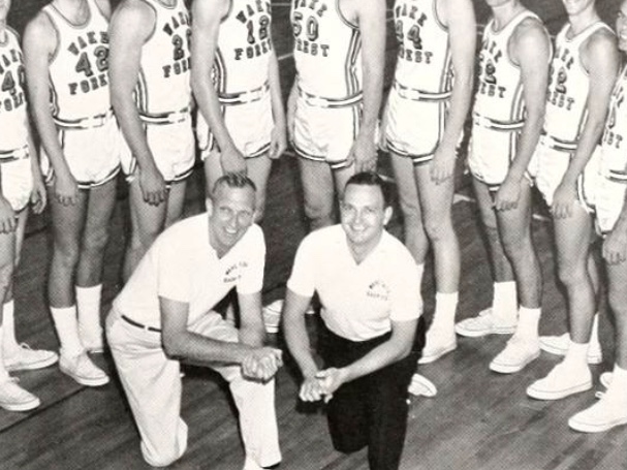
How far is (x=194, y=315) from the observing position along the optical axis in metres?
5.25

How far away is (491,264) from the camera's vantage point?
7.49 m

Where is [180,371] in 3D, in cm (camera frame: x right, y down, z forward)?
(-63, 64, 592)

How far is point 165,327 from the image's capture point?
198 inches

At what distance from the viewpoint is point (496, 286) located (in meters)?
6.68

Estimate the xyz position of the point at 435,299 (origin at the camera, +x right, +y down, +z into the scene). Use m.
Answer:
(0.67, 0.35, 7.01)

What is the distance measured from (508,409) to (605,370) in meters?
0.67

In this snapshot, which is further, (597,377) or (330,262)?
(597,377)

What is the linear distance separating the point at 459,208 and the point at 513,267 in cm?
219

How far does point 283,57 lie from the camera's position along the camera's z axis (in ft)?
37.8

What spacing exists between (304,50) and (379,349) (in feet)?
6.37

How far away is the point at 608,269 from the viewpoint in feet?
18.2

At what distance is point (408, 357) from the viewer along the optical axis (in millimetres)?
5141

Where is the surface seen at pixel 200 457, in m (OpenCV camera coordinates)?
(-0.50, 0.99, 5.62)

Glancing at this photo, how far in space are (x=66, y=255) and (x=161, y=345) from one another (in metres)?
1.13

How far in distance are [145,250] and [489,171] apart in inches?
69.1

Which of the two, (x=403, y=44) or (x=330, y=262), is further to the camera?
(x=403, y=44)

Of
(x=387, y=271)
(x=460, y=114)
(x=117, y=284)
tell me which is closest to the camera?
(x=387, y=271)

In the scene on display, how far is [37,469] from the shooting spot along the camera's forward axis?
549 centimetres

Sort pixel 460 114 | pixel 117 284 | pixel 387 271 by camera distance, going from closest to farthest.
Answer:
1. pixel 387 271
2. pixel 460 114
3. pixel 117 284

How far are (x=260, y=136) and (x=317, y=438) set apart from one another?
162cm

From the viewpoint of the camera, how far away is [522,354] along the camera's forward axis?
20.8ft
